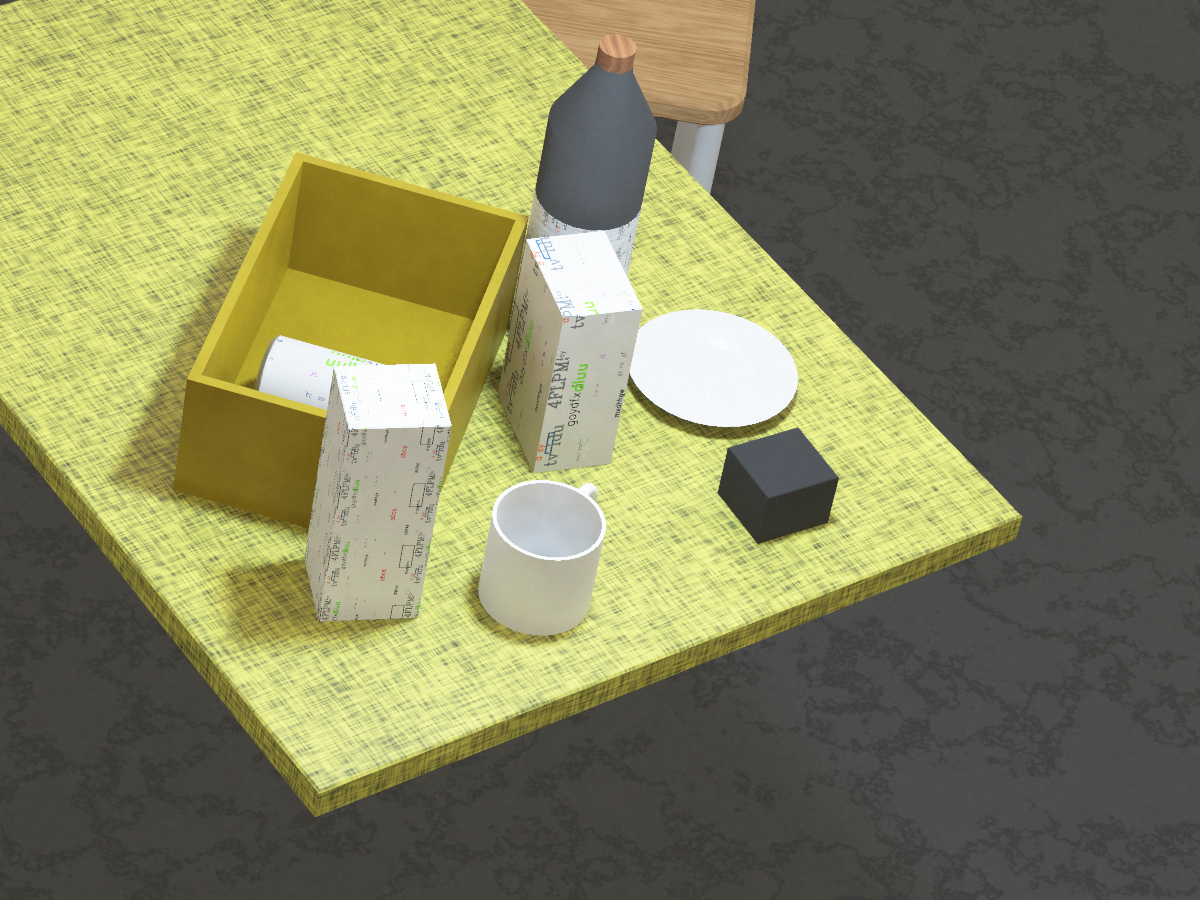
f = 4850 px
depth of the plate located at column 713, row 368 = 13.3 ft
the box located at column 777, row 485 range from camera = 12.8 ft
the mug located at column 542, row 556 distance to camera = 12.3 ft
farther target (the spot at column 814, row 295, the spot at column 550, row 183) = the spot at column 814, row 295
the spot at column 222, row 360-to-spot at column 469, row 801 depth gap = 3.3 ft
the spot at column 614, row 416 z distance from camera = 12.8 ft
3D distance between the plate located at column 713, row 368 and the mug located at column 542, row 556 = 1.2 ft
